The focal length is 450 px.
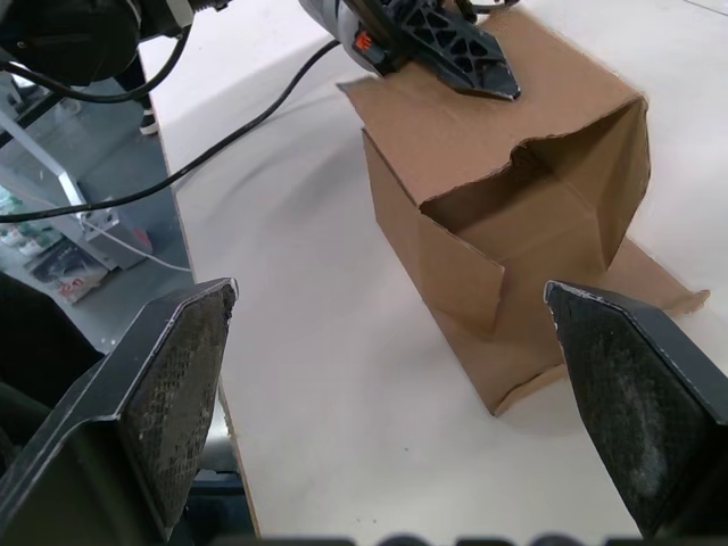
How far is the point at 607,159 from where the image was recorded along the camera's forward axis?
7.69 inches

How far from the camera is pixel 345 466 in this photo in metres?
0.190

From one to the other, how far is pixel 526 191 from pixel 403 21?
0.355 ft

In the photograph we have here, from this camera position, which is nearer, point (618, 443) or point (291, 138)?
point (618, 443)

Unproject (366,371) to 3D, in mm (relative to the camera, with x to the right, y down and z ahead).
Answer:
(2, 48, 211)

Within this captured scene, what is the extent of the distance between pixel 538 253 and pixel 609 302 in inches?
5.82

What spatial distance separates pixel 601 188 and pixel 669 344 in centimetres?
16.4

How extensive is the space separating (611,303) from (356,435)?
5.67 inches

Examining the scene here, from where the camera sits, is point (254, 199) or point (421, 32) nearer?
point (421, 32)

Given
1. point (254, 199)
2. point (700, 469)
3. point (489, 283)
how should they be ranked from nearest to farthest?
1. point (700, 469)
2. point (489, 283)
3. point (254, 199)

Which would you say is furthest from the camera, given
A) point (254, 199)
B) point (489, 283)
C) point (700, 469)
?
point (254, 199)

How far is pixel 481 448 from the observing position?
176 mm

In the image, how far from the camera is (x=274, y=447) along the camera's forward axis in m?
0.204

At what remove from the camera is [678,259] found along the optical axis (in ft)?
0.648

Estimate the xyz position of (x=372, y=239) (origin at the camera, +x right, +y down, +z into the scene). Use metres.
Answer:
(0.006, -0.018, 0.258)

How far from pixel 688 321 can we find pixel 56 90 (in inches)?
12.80

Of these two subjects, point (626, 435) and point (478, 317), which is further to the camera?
point (478, 317)

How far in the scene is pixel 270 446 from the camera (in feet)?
0.673

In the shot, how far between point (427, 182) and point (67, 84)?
207 millimetres

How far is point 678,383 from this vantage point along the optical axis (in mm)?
61

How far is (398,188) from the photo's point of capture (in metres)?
0.191

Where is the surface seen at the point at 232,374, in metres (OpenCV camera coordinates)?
(-0.068, 0.055, 0.234)

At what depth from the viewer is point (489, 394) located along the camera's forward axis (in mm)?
186
